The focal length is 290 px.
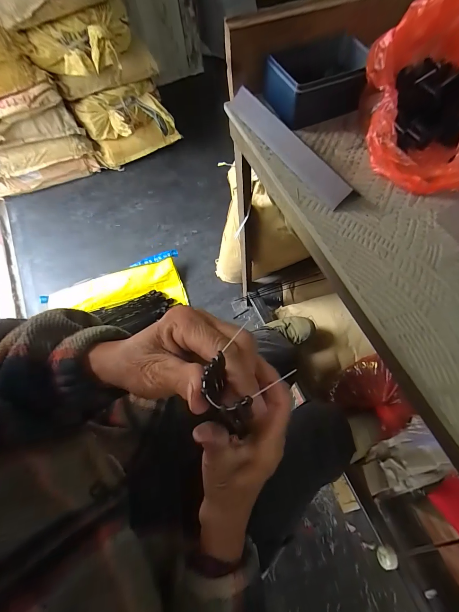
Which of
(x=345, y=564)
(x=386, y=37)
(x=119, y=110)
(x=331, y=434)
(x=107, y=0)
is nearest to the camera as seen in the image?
(x=386, y=37)

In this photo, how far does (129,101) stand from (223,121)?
0.446 meters

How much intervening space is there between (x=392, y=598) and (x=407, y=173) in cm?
111.0

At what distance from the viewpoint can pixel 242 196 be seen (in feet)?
2.017

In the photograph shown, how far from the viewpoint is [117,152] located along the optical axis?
5.056ft

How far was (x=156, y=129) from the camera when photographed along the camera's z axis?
1.538 metres

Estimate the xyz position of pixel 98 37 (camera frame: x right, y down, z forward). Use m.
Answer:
(-0.486, -1.021, 1.117)

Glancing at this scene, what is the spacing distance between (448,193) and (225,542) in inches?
18.26

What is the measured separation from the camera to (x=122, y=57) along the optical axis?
1.248 meters

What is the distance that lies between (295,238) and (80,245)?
111.5 centimetres

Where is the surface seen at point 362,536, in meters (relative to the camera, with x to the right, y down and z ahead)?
(0.406, 0.688, 0.877)

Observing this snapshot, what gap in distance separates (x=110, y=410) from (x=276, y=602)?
842 mm

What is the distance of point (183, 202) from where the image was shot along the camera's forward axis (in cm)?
148.8

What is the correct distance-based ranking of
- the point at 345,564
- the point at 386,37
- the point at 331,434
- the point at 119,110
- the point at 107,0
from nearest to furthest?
the point at 386,37, the point at 331,434, the point at 345,564, the point at 107,0, the point at 119,110

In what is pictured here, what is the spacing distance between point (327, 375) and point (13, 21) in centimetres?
161.0

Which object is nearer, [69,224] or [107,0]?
[107,0]

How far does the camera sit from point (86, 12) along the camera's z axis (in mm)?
1128

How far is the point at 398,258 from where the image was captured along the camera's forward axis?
327 millimetres

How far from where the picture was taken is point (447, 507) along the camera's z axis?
0.586m

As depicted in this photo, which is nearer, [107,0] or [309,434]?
[309,434]

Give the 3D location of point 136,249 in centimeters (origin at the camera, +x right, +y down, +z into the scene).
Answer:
(-41.2, -26.7, 138.3)

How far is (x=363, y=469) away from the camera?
851 millimetres
